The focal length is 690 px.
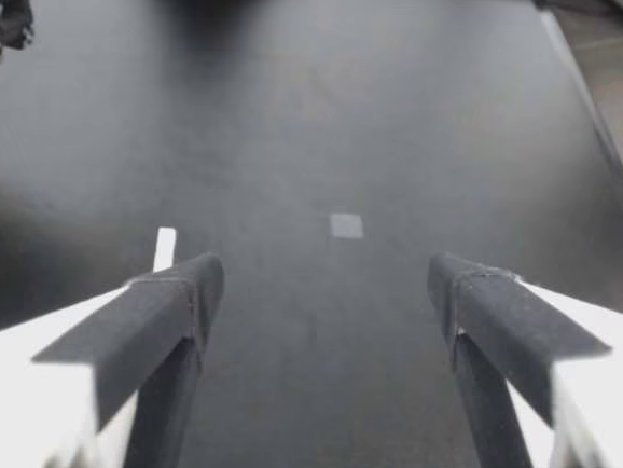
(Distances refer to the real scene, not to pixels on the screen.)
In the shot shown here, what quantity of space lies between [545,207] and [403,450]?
0.209m

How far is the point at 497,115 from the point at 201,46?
0.228m

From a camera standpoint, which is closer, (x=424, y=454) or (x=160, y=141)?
(x=424, y=454)

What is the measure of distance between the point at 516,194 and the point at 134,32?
30.2 centimetres

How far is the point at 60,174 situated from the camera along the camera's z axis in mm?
415

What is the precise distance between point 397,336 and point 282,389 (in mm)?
71

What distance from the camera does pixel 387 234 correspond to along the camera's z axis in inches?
16.49

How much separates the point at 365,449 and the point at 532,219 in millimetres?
203

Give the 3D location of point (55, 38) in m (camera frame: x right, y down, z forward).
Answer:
(-0.183, -0.141, 0.500)

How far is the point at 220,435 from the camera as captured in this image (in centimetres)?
32.2

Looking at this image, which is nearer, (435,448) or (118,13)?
(435,448)

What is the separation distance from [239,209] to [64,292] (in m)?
0.110

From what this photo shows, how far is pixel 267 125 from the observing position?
468mm

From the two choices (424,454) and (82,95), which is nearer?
(424,454)

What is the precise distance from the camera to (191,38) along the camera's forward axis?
0.522 meters

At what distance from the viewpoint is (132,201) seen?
409 mm

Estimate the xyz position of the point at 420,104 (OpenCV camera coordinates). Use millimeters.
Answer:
(81, -97, 508)

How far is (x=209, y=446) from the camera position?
318mm

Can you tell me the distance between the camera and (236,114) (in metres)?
0.472

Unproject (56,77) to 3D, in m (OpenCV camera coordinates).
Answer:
(-0.172, -0.106, 0.472)

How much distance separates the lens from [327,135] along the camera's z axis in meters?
0.471
